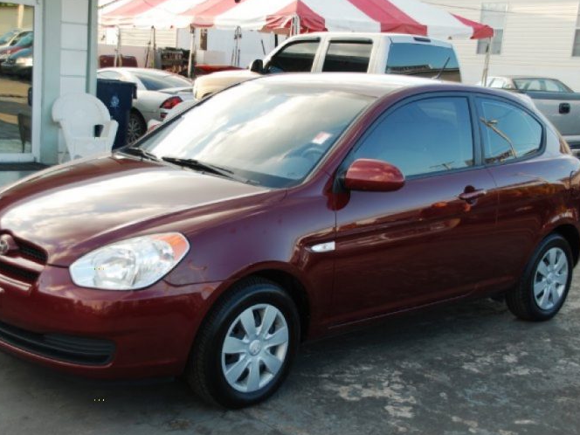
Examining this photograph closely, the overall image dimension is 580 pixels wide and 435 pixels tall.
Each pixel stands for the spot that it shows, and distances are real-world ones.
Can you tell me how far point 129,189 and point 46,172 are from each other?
2.71ft

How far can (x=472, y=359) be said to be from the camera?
4.92 meters

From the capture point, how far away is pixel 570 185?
5.77 m

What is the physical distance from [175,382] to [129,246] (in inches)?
38.3

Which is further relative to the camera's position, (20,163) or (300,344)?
(20,163)

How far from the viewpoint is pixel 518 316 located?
19.0 feet

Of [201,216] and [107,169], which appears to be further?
[107,169]

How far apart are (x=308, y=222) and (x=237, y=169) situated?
23.1 inches

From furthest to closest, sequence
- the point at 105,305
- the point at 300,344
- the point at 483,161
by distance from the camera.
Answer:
the point at 483,161
the point at 300,344
the point at 105,305

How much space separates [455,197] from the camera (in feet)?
15.8

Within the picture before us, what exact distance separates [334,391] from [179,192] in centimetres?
133

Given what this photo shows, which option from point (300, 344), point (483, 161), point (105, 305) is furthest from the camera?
point (483, 161)

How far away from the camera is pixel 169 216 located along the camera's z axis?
12.3ft

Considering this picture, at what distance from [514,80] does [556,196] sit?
12.8m

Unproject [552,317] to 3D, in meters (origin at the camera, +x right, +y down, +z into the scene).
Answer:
(1.94, 0.74, 5.91)

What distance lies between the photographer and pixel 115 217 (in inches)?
148

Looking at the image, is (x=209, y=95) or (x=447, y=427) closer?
(x=447, y=427)

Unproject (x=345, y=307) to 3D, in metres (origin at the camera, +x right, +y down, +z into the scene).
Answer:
(0.30, 0.49, 4.32)

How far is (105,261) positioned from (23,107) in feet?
23.6

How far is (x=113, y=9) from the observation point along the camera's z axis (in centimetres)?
1758

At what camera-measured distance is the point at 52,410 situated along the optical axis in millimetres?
3721

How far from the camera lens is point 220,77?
1031 centimetres

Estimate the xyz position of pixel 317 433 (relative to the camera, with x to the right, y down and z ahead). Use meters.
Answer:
(0.13, 1.01, 3.71)
